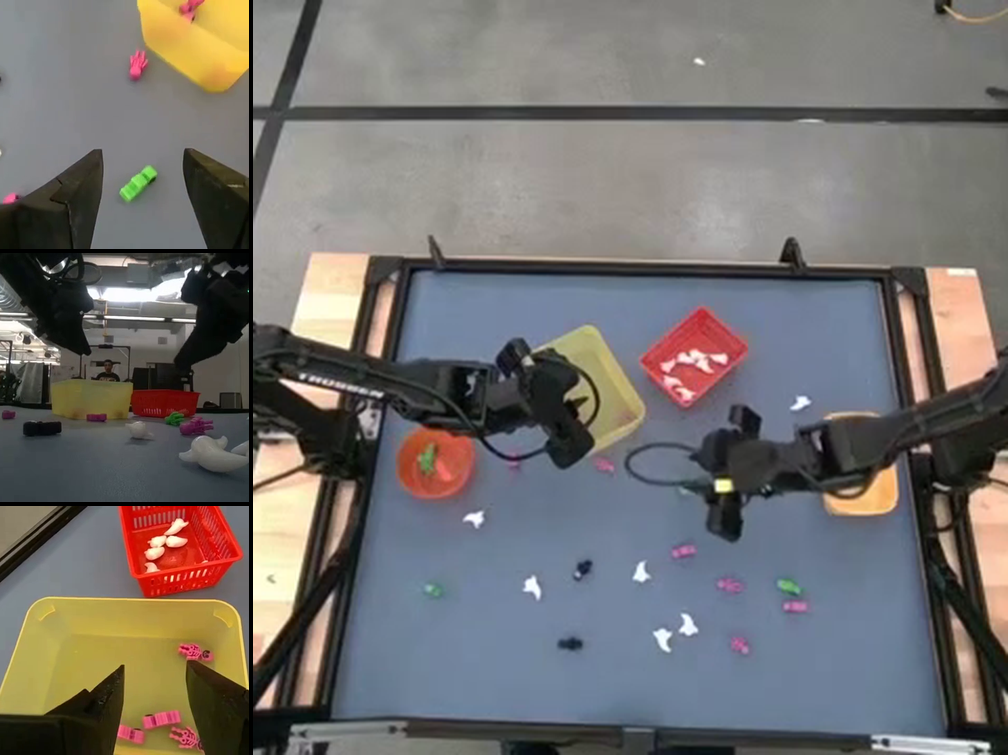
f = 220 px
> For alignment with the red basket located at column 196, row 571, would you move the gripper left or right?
Right.
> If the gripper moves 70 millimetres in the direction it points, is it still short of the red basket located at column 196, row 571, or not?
Yes.
